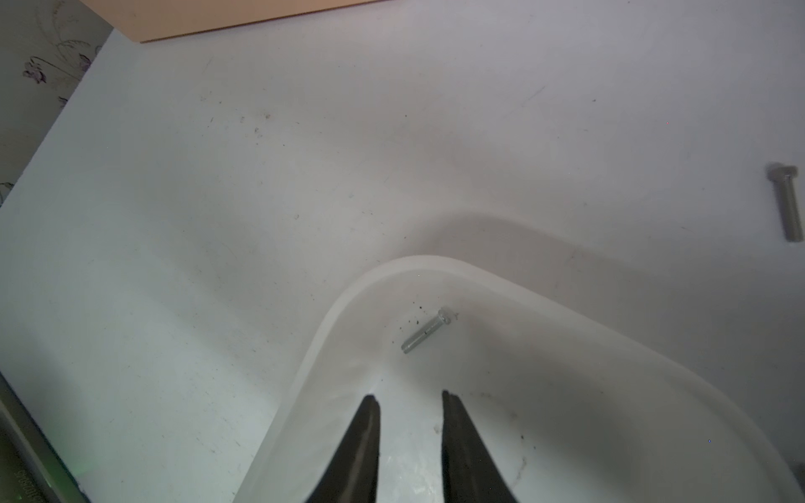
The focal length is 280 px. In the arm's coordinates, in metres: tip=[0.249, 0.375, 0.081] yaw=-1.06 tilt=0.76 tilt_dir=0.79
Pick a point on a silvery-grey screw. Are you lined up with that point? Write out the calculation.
Silvery-grey screw: pixel (427, 332)
Where the gripper would land if lowered vertically: (435, 378)
Gap right in the image ≈ -0.004 m
Gap up in the image ≈ 0.024 m
Image right, in the arm's axes = (cos(yaw), sin(yaw)) = (cos(-1.06), sin(-1.06)) = (0.489, -0.872)
Image up, in the arm's axes = (-sin(yaw), cos(yaw)) = (0.872, 0.489)
Move = gap right × image right + gap up × image up = -0.004 × (0.489, -0.872) + 0.024 × (0.872, 0.489) = (0.019, 0.015) m
Target = tip + move = (0.249, 0.375) + (0.019, 0.015) = (0.268, 0.390) m
Length of the move = √(0.019² + 0.015²) = 0.024 m
Lined up (within 0.02 m)? 0.024 ≥ 0.02, so no
